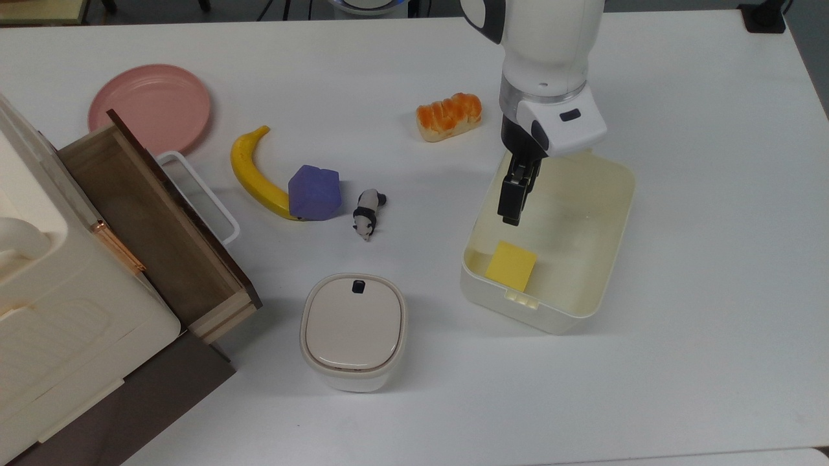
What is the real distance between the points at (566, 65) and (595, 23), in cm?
4.4
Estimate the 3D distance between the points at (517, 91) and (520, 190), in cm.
12.5
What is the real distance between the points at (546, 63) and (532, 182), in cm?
18.7
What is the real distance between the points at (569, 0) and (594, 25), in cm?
4.4
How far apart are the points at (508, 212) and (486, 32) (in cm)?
21.8
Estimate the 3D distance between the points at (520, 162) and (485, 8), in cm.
18.6
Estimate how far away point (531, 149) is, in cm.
65.8
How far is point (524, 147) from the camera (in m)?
0.656
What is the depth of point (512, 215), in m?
0.705
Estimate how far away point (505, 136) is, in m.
0.671
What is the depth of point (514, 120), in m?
0.625
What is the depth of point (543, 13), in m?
0.510
